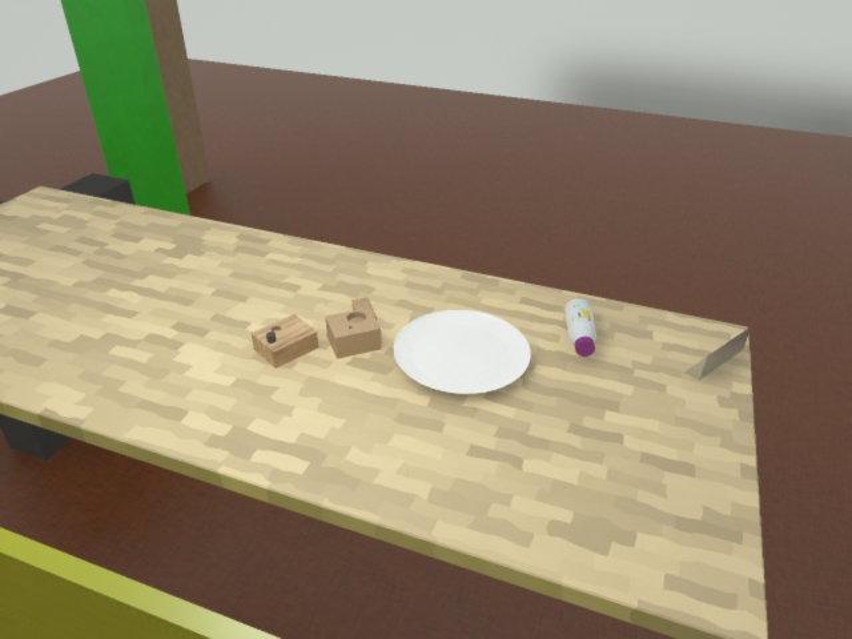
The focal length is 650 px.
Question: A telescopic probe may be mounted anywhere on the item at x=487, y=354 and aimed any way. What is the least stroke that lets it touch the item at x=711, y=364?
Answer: Around 234 mm

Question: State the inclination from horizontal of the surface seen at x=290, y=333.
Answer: Around 1°

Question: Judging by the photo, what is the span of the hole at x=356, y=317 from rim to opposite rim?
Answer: Around 31 mm

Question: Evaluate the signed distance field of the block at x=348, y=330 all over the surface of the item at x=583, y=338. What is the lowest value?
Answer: Around 296 mm

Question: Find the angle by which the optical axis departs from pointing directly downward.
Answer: Around 55°

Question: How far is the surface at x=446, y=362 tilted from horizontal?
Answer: Around 0°

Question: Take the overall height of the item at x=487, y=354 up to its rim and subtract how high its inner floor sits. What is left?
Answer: Around 13 mm

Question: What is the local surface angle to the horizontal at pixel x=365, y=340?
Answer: Around 90°

